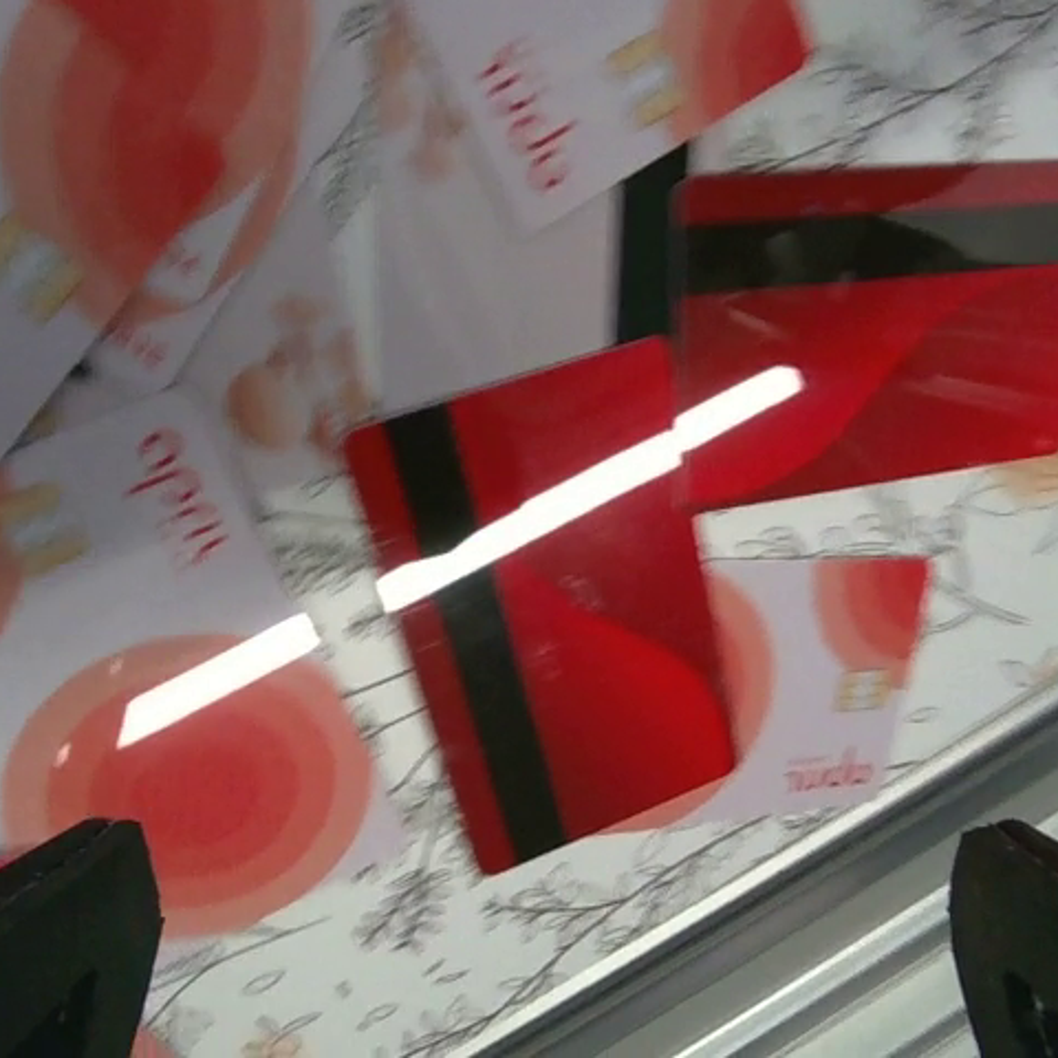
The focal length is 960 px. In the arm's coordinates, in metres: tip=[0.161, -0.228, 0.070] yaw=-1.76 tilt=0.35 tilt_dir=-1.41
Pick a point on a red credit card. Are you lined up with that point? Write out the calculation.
Red credit card: pixel (889, 281)
Spot straight below the gripper: (426, 626)
Error right in the picture ≈ 0.082 m
Error up in the picture ≈ 0.050 m
Picture right, in the arm's axes = (cos(yaw), sin(yaw)) = (cos(-1.76), sin(-1.76)) = (-0.188, -0.982)
Picture up, in the arm's axes = (-sin(yaw), cos(yaw)) = (0.982, -0.188)
Move = error right * picture right + error up * picture up = 0.082 * (-0.188, -0.982) + 0.050 * (0.982, -0.188) = (0.034, -0.090) m
New position = tip + move = (0.161, -0.228) + (0.034, -0.090) = (0.195, -0.318) m
Length of the move = sqrt(0.034^2 + (-0.090)^2) = 0.096 m
Lined up (within 0.02 m)? 0.096 >= 0.02, so no
